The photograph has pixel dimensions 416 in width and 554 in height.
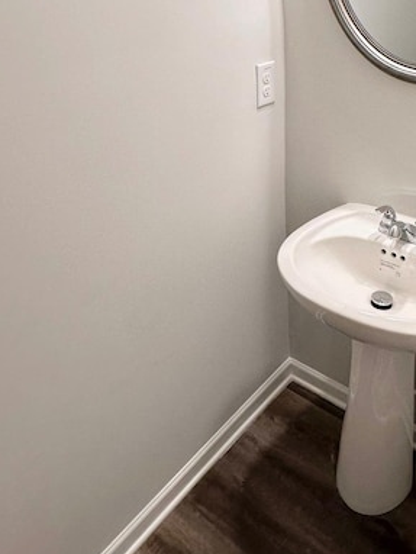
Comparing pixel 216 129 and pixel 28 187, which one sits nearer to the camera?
pixel 28 187

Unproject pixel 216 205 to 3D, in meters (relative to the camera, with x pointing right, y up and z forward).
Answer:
(0.03, 0.21, 1.32)

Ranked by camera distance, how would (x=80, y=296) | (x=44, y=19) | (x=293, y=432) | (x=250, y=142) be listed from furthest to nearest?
(x=293, y=432)
(x=250, y=142)
(x=80, y=296)
(x=44, y=19)

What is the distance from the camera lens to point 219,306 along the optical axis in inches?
58.1

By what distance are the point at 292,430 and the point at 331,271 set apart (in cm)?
68

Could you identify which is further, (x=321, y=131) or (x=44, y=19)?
(x=321, y=131)

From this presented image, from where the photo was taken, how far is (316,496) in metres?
1.57

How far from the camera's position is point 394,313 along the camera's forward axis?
1.22 meters

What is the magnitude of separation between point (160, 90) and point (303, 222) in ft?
2.42

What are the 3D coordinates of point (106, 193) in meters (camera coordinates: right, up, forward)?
(-0.21, 0.19, 1.03)

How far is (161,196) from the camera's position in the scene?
1.15 metres

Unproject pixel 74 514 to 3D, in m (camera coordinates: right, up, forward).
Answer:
(-0.30, -0.52, 1.32)

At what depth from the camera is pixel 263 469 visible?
65.4 inches

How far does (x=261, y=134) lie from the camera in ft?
4.46

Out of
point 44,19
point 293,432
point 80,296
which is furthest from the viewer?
point 293,432

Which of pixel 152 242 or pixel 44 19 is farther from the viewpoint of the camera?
pixel 152 242

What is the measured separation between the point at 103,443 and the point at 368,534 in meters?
0.77

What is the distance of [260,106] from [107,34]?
546mm

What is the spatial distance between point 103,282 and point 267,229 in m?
0.63

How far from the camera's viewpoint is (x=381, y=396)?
131 centimetres

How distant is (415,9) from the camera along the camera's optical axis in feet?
3.38

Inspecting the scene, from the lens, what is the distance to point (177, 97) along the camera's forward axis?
3.52 feet

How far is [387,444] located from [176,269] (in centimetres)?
74
